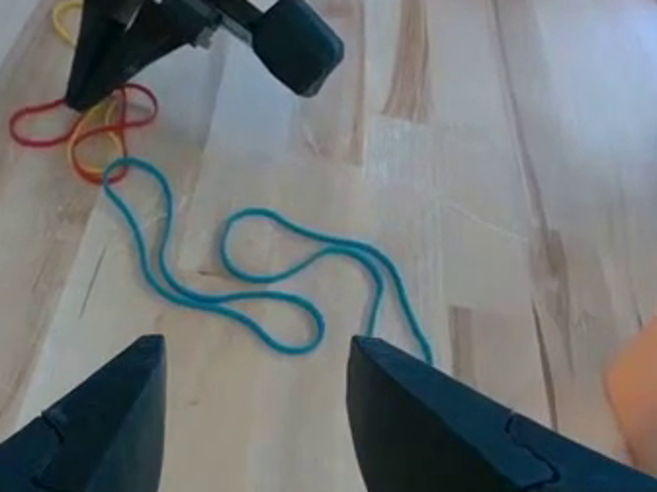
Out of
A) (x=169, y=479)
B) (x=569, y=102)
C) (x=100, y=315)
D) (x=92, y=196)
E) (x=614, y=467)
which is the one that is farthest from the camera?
(x=569, y=102)

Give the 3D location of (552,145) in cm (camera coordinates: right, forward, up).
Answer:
(13.2, 41.8, 6.1)

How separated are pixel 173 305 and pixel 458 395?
207mm

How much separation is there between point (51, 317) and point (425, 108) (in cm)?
25.9

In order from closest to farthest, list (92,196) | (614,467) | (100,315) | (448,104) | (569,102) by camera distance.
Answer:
1. (614,467)
2. (100,315)
3. (92,196)
4. (448,104)
5. (569,102)

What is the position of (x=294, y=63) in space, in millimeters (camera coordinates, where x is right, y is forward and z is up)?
(-16, 288, 81)

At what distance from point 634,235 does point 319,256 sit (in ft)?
0.61

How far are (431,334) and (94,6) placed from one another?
0.22 m

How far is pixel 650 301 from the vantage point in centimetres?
35.9

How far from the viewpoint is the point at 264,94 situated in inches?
14.83

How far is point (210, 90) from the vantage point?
366 mm

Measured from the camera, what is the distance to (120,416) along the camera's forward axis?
7.1 cm

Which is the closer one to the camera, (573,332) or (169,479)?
(169,479)

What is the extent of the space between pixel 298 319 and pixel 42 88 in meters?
0.19

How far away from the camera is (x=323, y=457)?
255 millimetres

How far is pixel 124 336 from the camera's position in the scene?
0.850 ft

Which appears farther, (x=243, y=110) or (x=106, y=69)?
(x=243, y=110)

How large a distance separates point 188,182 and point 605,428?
22.2cm

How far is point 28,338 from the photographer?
24.5cm

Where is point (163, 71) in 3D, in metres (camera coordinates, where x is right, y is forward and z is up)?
(-0.097, 0.366, 0.103)

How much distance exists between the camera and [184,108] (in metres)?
0.35

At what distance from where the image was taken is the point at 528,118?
43.0cm

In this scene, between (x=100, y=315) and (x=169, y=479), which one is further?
(x=100, y=315)
